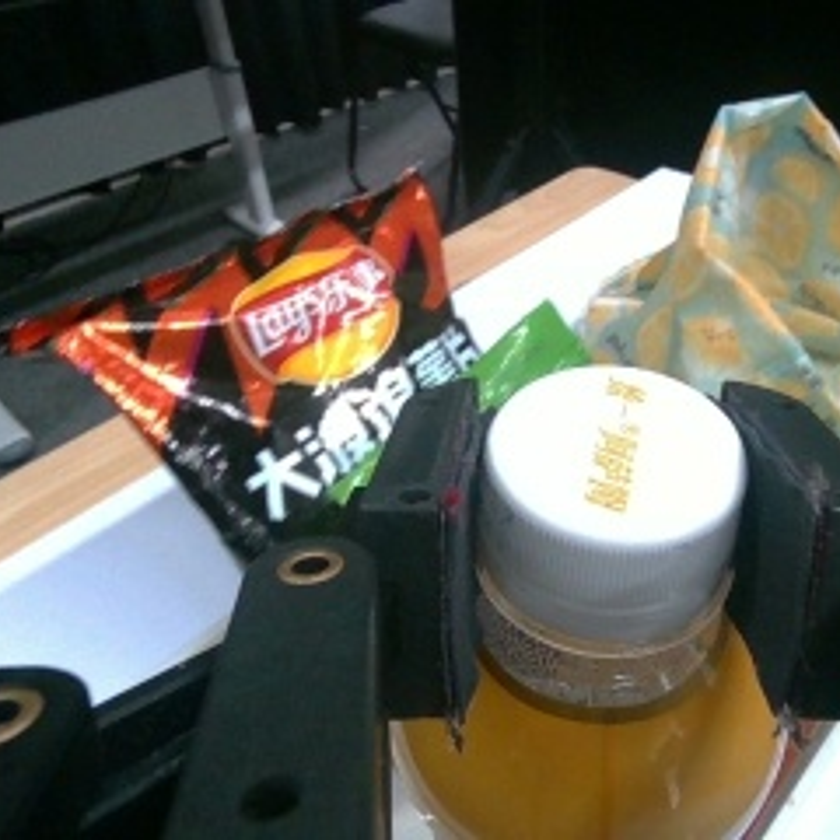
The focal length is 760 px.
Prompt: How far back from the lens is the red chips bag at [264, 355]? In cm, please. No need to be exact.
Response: Approx. 26 centimeters

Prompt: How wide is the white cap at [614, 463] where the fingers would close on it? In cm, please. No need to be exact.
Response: Approx. 3 centimeters

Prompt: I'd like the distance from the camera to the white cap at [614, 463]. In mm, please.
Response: Approx. 89 millimeters

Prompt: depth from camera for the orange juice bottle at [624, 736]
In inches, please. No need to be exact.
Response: Approx. 4 inches

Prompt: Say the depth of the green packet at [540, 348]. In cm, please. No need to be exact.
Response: Approx. 29 centimeters

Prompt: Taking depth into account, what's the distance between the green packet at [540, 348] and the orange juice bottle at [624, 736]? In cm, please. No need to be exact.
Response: Approx. 21 centimeters

